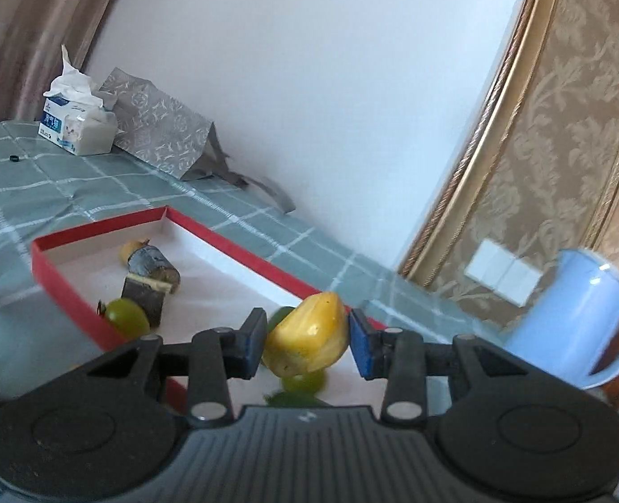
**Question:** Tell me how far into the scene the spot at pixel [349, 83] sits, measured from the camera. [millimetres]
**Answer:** 713 millimetres.

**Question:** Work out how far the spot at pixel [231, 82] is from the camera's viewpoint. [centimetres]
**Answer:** 78.1 centimetres.

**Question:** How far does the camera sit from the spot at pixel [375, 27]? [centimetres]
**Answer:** 66.3 centimetres.

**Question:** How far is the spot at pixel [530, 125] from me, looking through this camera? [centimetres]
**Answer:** 55.4 centimetres.

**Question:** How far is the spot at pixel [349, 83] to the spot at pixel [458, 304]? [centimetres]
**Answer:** 56.7 centimetres.

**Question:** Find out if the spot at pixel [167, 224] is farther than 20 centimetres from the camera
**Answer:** Yes.

